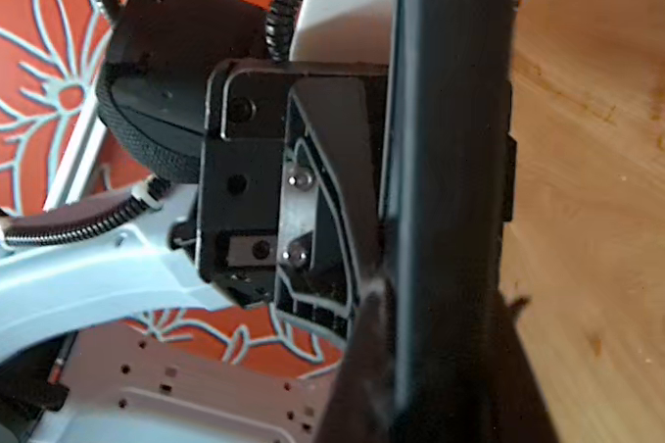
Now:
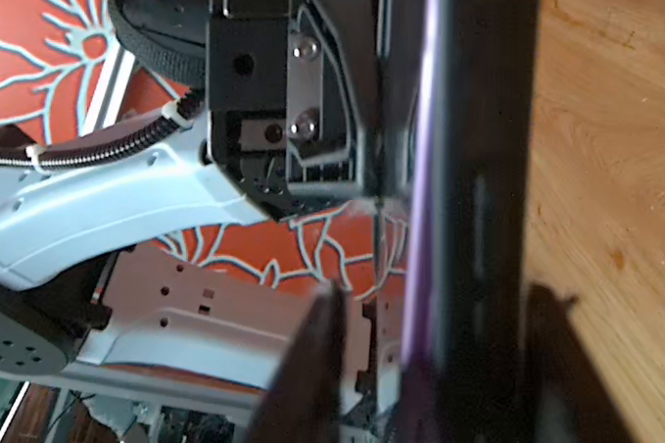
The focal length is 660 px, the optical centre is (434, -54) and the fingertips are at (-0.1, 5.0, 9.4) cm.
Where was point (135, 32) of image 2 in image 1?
[121, 118]
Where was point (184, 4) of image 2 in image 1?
[173, 91]
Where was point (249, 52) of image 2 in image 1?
[242, 172]
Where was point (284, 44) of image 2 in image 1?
[278, 167]
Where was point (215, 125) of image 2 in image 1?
[202, 235]
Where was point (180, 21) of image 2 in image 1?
[167, 106]
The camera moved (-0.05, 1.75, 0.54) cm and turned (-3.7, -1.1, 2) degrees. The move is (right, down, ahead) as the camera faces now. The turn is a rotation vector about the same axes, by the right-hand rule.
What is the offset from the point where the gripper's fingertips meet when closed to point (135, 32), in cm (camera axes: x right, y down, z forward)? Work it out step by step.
Match in image 1: (121, 118)
Lens distortion: small, but non-square pixels can throw off triangulation
Estimated depth: about 26.3 cm
Right of the camera: about -11.9 cm
Down from the camera: about 3.2 cm
From the fingertips = (right, down, depth) - fingertips = (-11.9, 3.2, 26.3) - (-0.1, 5.0, 9.4) = (-11.8, -1.8, 16.9) cm
Between the fingers? no
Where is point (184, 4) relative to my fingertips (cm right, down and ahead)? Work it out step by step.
Match in image 1: (173, 91)
Lens distortion: small, but non-square pixels can throw off triangulation
Estimated depth: about 25.8 cm
Right of the camera: about -9.8 cm
Down from the camera: about 2.1 cm
From the fingertips = (right, down, depth) - fingertips = (-9.8, 2.1, 25.8) - (-0.1, 5.0, 9.4) = (-9.7, -2.9, 16.4) cm
Between the fingers? no
